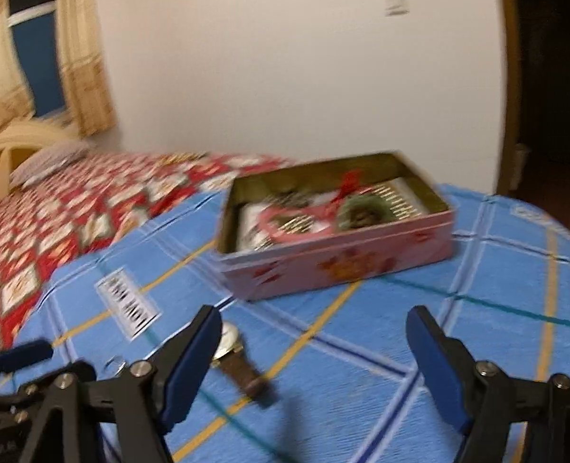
Which one is deeper in the image, pixel (458,182) or pixel (267,51)?
Answer: Pixel (267,51).
Along the viewing direction, how far away is pixel (372,347) in mm?
Answer: Approx. 171 millimetres.
Say which is nearer to the lens: pixel (200,406) or pixel (293,327).
Answer: Pixel (200,406).
